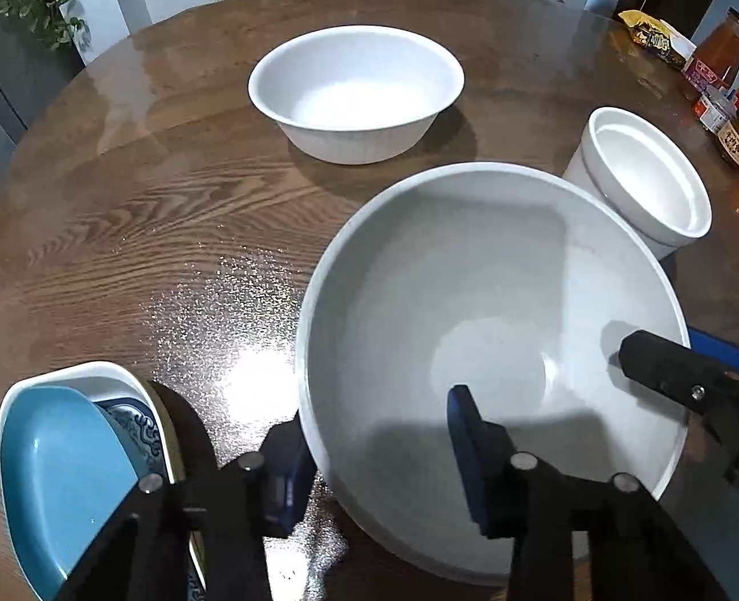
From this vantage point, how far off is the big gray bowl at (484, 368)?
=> 14.1 cm
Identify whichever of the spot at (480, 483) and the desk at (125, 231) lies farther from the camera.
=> the desk at (125, 231)
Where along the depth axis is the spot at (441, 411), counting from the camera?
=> 13.4 cm
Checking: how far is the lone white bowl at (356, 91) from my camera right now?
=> 20.3 cm
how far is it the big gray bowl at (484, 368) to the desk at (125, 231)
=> 21.8 cm
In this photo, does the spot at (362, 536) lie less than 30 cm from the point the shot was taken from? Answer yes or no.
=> yes
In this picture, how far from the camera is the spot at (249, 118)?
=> 21.0 cm
